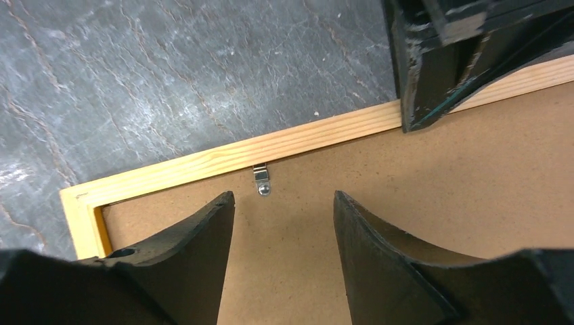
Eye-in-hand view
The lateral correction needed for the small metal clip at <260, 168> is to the left.
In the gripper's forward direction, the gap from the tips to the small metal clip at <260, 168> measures 2.5 cm.
